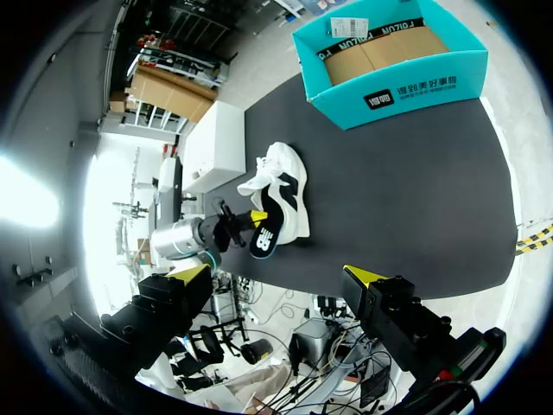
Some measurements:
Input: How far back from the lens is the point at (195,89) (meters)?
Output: ~2.74 m
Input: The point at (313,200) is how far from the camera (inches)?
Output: ~19 in
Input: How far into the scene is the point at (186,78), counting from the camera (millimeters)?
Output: ~2544 mm
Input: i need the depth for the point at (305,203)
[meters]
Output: ~0.49 m
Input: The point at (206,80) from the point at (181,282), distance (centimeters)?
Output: ~384 cm
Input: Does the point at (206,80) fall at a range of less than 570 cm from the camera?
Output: yes
